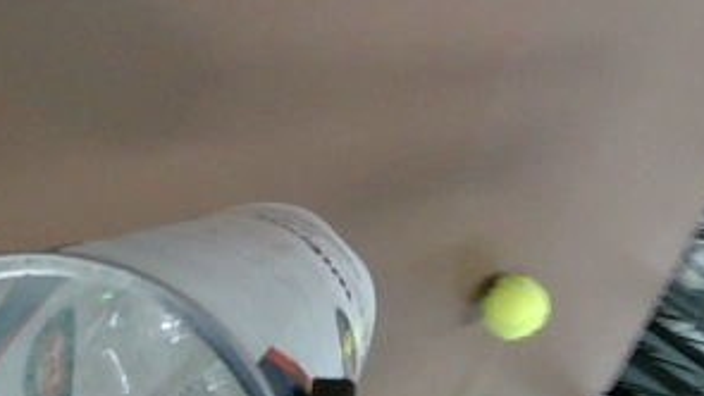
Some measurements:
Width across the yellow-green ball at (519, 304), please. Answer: Roughly 0.070 m.
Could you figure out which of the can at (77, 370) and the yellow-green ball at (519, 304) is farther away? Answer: The yellow-green ball.
